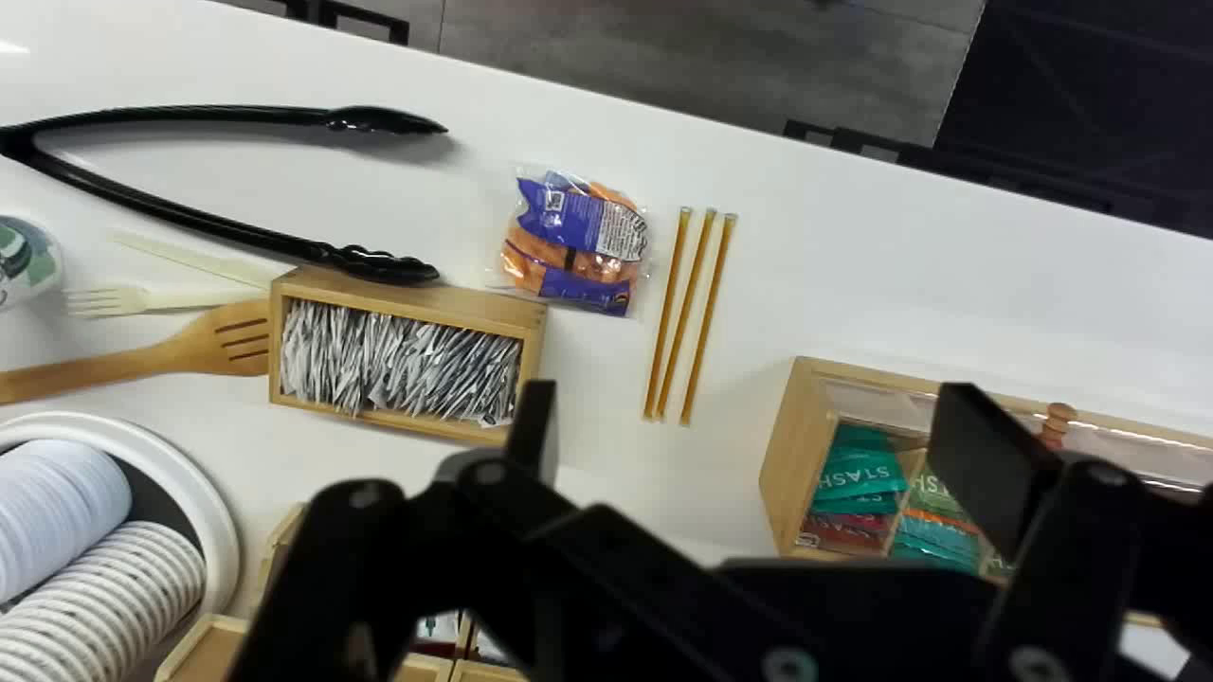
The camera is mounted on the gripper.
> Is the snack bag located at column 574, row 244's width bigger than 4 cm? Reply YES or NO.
YES
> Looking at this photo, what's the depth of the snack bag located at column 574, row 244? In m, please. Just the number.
0.46
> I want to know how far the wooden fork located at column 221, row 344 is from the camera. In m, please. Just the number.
0.52
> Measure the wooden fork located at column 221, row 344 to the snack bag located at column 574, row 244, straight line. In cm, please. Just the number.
28
